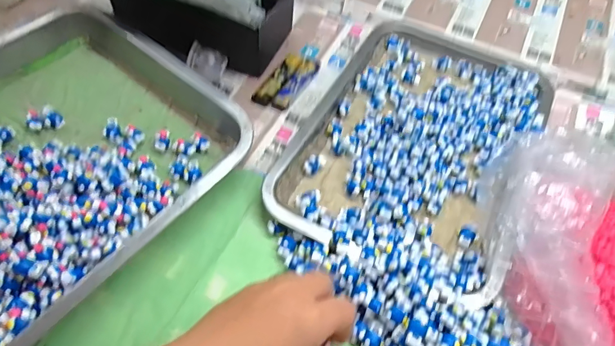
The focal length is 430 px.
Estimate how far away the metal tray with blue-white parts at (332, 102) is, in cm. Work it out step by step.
Edges: (266, 211), (531, 64)
Physical size: about 30.4 cm
Size in the image = sqrt((531 - 266)^2 + (211 - 64)^2) = 303 px
Depth = focal length * physical size / size in the image = 430 * 30.4 / 303 = 43.1 cm
